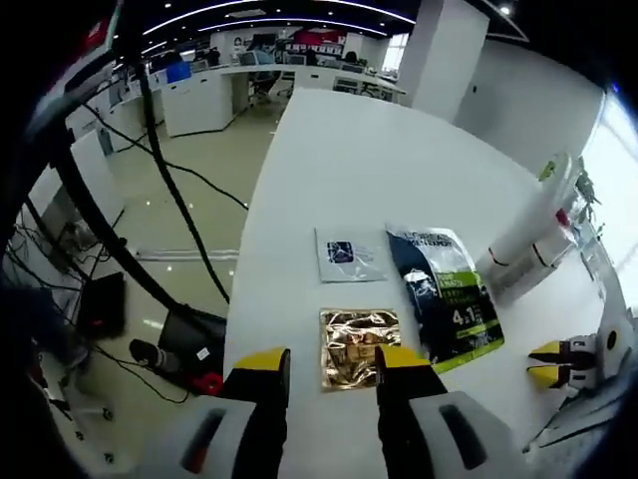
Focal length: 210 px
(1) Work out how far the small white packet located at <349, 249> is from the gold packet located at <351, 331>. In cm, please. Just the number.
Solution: 7.7
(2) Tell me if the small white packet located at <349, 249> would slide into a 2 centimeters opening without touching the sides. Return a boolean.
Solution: false
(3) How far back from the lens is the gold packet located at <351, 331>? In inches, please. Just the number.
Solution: 5.8
